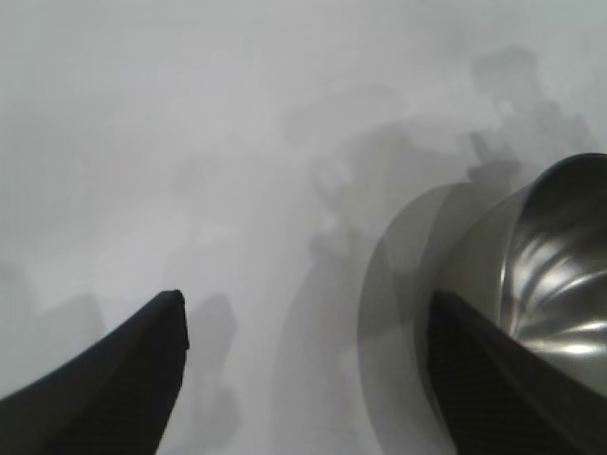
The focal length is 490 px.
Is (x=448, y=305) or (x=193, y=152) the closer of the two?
(x=448, y=305)

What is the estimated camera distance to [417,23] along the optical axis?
1.260 ft

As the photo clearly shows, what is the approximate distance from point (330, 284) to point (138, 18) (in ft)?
0.596

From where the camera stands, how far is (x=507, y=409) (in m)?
0.073

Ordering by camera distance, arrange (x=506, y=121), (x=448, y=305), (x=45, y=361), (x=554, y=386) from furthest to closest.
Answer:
1. (x=506, y=121)
2. (x=45, y=361)
3. (x=448, y=305)
4. (x=554, y=386)

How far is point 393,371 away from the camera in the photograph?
28.3 cm

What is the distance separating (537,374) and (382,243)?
8.88 inches

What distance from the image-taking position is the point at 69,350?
21.1cm

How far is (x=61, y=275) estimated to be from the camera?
8.55 inches

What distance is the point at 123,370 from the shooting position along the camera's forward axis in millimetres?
84

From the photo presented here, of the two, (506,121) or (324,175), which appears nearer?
(324,175)

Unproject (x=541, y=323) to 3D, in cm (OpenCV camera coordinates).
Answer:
(13.6, 6.4, 29.0)

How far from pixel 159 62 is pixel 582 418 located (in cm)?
25.7

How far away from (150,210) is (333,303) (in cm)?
11.3

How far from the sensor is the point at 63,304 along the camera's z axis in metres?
0.214

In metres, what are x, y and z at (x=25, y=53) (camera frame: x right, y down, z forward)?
(-0.135, -0.077, 0.235)

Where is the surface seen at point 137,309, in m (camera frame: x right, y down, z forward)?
(-0.080, 0.044, 0.228)

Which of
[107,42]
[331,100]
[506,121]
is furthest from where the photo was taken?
[506,121]

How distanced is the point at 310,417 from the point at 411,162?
0.586ft

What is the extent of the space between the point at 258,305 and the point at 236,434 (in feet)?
0.204

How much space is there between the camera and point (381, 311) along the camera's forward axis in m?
0.295

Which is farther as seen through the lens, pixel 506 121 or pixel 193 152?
pixel 506 121

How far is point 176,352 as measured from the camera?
0.333 feet
